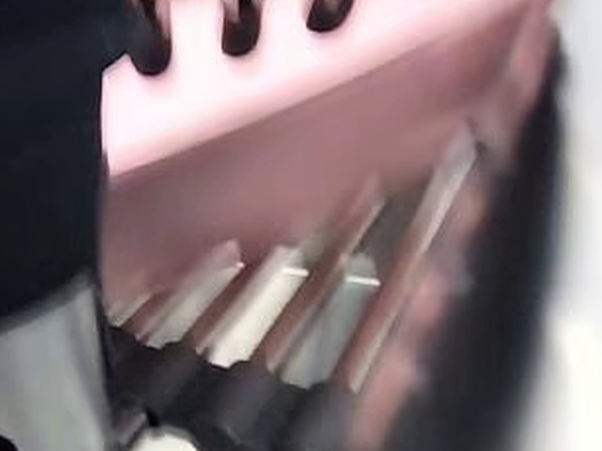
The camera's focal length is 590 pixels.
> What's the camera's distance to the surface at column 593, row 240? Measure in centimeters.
11.0 cm
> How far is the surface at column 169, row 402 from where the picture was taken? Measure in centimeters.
9.1 cm
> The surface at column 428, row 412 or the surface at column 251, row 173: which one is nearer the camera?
the surface at column 428, row 412
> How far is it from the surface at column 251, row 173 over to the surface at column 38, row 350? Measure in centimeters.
6.7 cm
